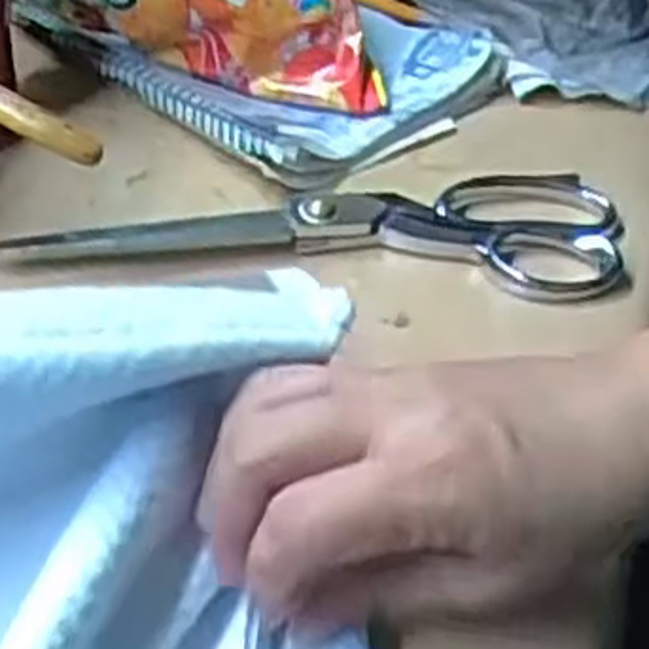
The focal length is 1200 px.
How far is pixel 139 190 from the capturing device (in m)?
0.502

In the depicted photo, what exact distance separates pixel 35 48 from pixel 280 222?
187 mm

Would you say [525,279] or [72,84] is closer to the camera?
[525,279]

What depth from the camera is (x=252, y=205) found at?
0.489 meters

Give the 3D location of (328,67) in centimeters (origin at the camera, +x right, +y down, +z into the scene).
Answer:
(0.2, -11.4, 53.7)

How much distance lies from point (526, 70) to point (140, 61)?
17.9cm

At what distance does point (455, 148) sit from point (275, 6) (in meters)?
0.099

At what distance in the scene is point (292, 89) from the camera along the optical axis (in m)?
0.539

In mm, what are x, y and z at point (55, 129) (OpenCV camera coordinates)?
(-89, -64, 401)

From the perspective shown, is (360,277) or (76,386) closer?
(76,386)

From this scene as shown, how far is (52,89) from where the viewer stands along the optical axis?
54.5cm

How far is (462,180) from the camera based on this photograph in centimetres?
51.2

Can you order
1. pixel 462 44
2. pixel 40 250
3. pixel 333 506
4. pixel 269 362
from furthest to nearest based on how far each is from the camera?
pixel 462 44
pixel 40 250
pixel 269 362
pixel 333 506

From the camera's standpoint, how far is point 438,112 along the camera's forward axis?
1.808ft

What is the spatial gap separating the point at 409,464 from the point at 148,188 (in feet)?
0.864

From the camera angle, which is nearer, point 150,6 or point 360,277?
point 360,277

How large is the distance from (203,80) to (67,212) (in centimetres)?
10.4

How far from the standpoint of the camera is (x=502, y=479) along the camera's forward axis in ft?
0.898

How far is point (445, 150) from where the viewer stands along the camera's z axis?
532 mm

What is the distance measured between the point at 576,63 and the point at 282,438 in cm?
36.3

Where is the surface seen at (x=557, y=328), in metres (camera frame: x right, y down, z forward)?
(0.087, 0.002, 0.451)

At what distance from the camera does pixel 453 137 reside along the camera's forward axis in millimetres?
542

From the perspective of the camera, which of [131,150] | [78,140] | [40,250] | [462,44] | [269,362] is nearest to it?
[269,362]
